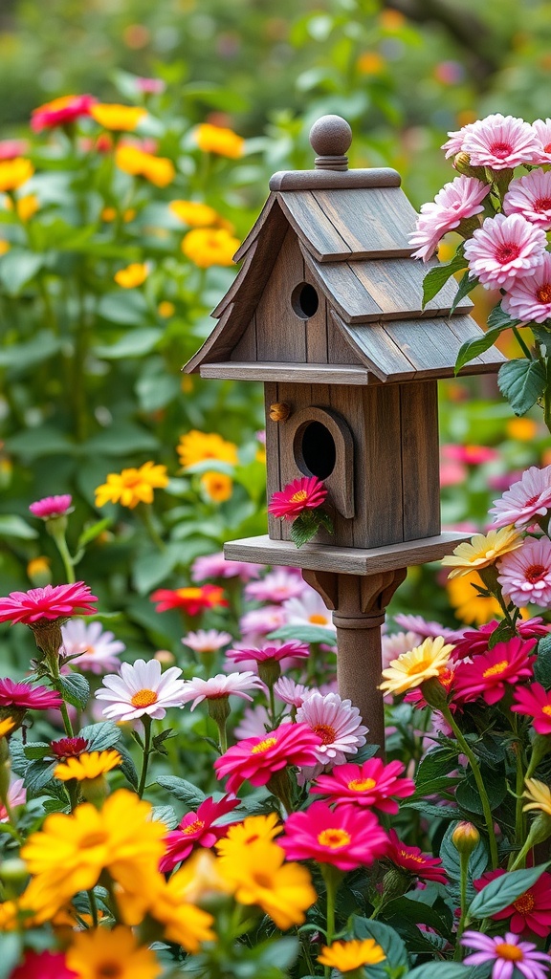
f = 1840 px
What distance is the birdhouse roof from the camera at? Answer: 168 cm.
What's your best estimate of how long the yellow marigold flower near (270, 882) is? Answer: 6 cm.
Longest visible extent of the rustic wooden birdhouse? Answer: 58 cm.
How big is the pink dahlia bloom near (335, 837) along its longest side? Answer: 8 cm.
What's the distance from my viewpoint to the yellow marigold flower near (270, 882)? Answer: 128 cm.
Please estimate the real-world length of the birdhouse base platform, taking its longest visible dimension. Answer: 23 cm.
